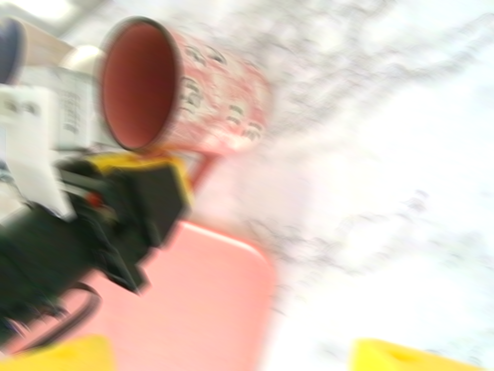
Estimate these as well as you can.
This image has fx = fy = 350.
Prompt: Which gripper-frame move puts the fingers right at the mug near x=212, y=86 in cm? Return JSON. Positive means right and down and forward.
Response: {"right_cm": -1.5, "down_cm": -5.3, "forward_cm": 18.7}

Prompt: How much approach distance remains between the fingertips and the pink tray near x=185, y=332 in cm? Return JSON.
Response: {"answer_cm": 19.9}

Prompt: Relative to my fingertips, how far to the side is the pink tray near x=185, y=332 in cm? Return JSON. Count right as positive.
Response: {"right_cm": -4.6}

